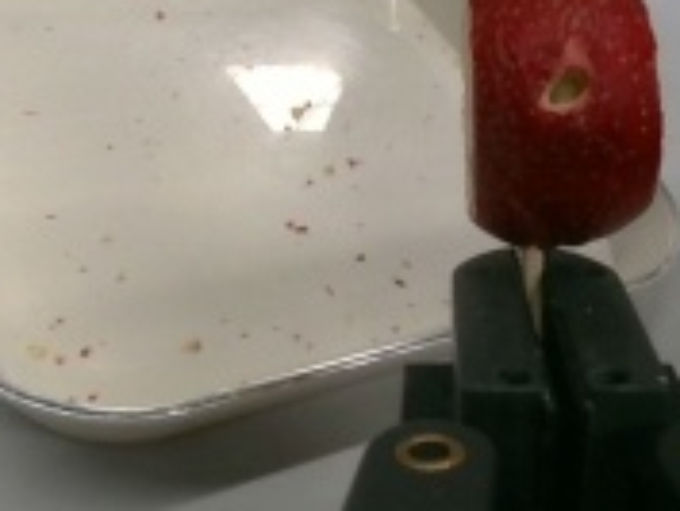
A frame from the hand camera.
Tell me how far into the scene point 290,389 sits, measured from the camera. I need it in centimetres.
about 12.9 cm
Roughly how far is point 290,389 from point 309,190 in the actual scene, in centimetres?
about 6.3 cm
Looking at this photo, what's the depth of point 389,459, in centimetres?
about 6.9 cm
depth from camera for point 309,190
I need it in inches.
about 7.2 in
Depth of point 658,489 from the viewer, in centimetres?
about 6.5 cm
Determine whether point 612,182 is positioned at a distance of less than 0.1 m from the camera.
yes
